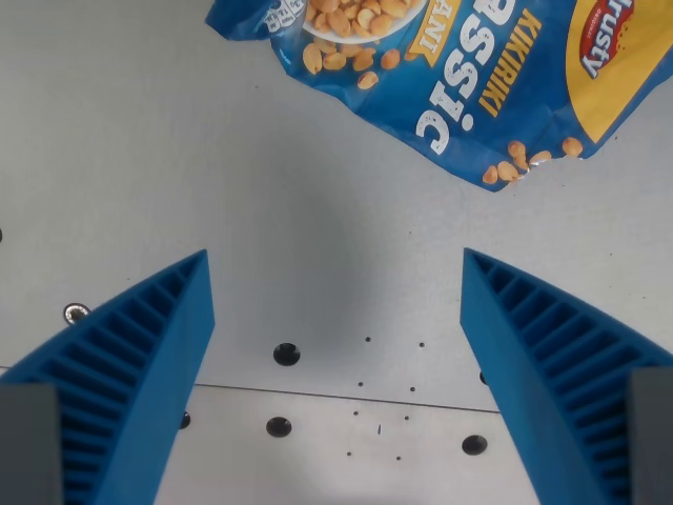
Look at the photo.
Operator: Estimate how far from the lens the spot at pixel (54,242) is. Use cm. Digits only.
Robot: 38.7
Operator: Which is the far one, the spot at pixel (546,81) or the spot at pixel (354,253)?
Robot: spot at pixel (354,253)
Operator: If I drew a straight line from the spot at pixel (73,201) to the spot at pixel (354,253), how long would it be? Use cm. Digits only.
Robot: 16.9
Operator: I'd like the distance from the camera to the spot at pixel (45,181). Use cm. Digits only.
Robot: 37.0
